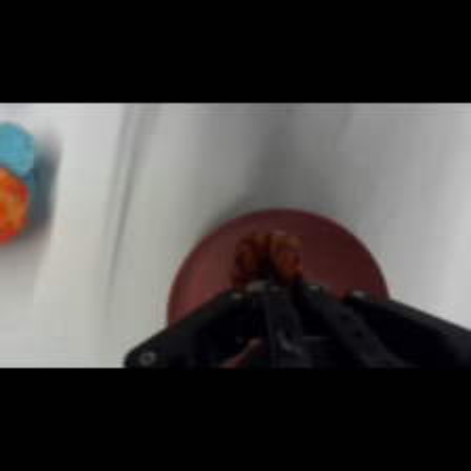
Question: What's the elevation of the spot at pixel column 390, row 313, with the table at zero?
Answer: It's 156 millimeters up.

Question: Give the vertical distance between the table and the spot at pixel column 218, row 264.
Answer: It's 37 millimeters up.

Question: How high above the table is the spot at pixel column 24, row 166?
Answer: It's 37 millimeters up.

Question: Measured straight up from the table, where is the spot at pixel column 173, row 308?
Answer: Its height is 55 millimeters.

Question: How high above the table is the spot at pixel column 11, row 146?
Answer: It's 44 millimeters up.

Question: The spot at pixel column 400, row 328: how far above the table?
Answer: It's 158 millimeters up.

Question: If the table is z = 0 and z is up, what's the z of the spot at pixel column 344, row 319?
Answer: It's 165 millimeters up.

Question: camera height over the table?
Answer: It's 253 millimeters up.

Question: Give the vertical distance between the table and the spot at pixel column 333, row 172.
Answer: It's 0 millimeters up.

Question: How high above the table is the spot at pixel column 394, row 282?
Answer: It's 0 millimeters up.

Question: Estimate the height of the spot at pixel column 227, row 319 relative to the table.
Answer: Its height is 151 millimeters.

